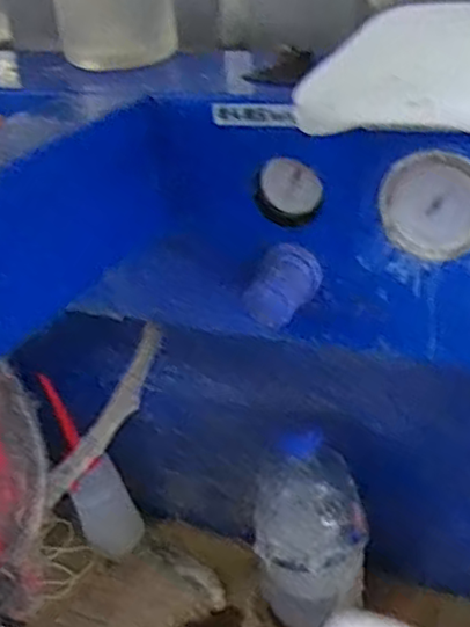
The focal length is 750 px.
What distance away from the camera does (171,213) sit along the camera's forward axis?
45.2 cm

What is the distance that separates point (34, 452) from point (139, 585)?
372mm

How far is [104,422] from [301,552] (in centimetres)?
22.2

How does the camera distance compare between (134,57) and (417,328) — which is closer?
(417,328)

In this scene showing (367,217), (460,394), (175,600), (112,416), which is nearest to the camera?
(367,217)

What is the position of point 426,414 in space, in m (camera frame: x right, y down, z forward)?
(0.147, 0.077, 0.580)

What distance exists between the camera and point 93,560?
709mm

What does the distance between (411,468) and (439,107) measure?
0.386 m

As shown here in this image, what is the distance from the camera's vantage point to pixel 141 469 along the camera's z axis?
2.389ft

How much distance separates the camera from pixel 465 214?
37.6cm

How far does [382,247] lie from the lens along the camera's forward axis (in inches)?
15.90

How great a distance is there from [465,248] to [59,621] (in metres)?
0.484

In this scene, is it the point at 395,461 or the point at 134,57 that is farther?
the point at 395,461

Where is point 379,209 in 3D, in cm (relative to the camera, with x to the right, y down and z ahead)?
(7.6, -5.5, 39.3)

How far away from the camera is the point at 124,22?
1.549ft

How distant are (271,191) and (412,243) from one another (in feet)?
0.274

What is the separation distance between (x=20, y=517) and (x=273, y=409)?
0.324m

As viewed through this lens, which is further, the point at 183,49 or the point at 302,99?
the point at 183,49

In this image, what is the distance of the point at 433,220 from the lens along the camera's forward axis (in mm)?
386

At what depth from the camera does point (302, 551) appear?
58.2 cm

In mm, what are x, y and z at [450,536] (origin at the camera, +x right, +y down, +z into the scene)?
(174, 178, 614)

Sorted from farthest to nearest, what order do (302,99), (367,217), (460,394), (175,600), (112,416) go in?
(175,600), (460,394), (112,416), (367,217), (302,99)

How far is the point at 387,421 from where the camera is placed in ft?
1.954
